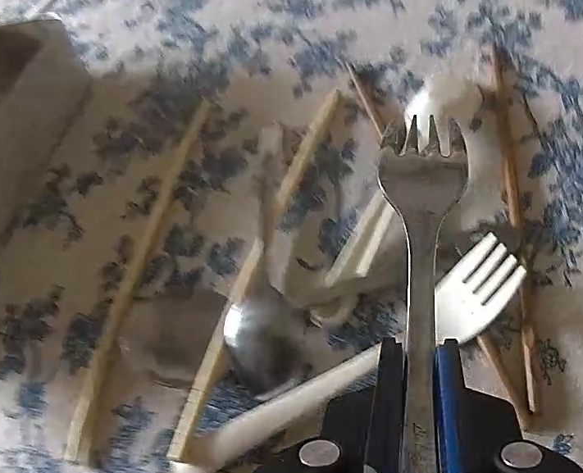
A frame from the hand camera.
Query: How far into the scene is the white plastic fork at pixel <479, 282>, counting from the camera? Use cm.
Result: about 17.6 cm
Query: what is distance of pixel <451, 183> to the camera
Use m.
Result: about 0.151 m
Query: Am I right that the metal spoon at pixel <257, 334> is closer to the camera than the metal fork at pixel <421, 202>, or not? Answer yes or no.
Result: no
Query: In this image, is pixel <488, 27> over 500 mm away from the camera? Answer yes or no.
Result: no
